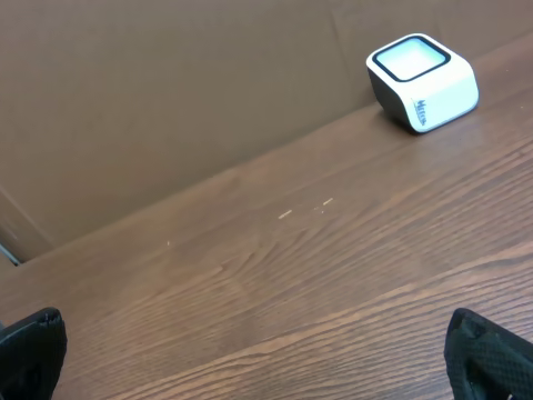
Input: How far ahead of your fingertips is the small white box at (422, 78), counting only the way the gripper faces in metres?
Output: Approximately 0.381 m.
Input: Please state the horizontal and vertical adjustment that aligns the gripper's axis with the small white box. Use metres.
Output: Move the gripper 0.206 m to the right and 0.015 m up.
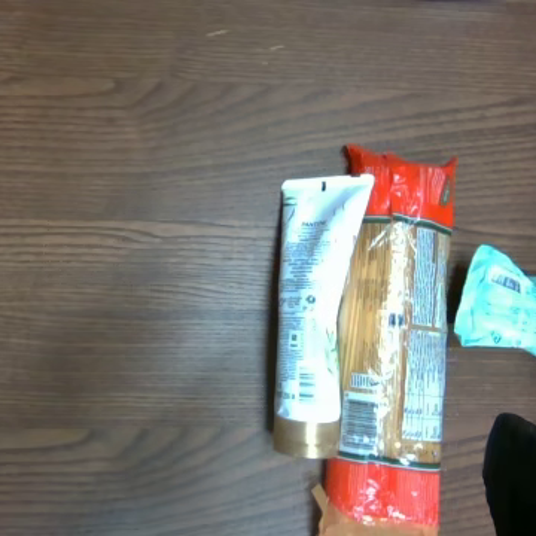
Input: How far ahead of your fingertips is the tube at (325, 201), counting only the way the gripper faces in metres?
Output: Approximately 0.287 m.
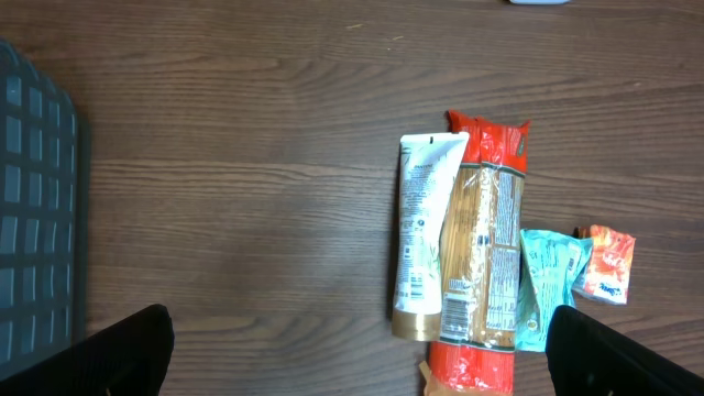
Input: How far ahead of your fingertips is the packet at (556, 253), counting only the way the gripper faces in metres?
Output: Approximately 0.239 m.
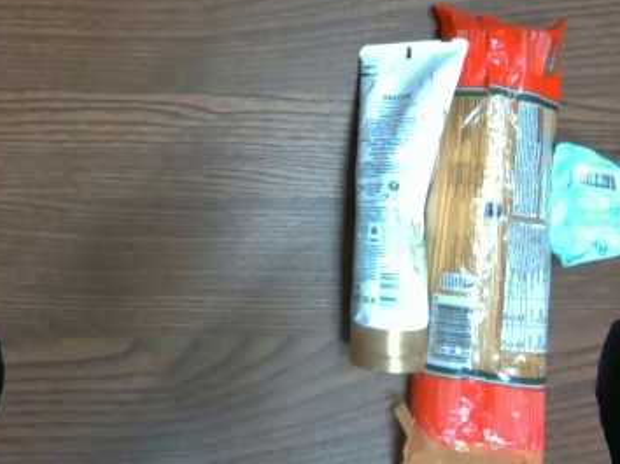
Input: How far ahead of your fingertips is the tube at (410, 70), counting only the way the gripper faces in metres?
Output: Approximately 0.288 m.
